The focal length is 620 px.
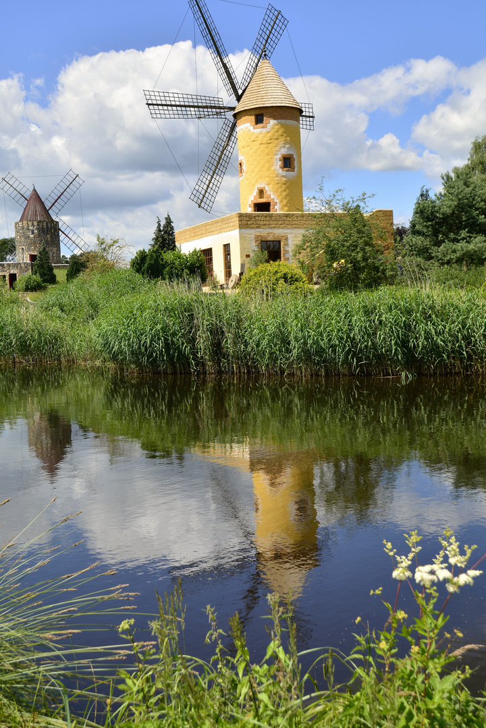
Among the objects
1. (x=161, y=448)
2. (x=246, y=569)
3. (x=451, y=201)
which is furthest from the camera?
(x=451, y=201)

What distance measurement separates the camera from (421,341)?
13.5 metres

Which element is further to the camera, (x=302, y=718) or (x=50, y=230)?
(x=50, y=230)

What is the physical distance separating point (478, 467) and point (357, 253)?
14294 mm

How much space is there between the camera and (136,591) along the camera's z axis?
4.04 metres

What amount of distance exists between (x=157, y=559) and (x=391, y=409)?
680 cm

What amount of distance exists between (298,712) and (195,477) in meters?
4.87

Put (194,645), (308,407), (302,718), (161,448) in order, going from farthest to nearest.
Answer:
(308,407), (161,448), (194,645), (302,718)

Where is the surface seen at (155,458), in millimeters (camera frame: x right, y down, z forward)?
(-1103, 1197, 7879)

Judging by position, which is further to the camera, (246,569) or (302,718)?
(246,569)

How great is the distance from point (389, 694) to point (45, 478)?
5.79 meters

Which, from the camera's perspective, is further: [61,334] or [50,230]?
[50,230]

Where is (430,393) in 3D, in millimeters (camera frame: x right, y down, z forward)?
(3642, 569, 12094)

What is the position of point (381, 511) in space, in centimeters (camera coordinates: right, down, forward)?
(121, 129, 547)

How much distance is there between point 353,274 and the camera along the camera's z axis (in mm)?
20750

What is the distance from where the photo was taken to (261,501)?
19.4 feet

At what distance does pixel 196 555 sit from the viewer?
463 cm

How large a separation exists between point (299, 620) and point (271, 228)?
2380 cm

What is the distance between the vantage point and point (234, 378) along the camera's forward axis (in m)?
15.5

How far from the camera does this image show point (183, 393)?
13539mm

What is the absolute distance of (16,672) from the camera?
255 centimetres

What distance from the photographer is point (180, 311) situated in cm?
1617

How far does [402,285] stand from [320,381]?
169 inches
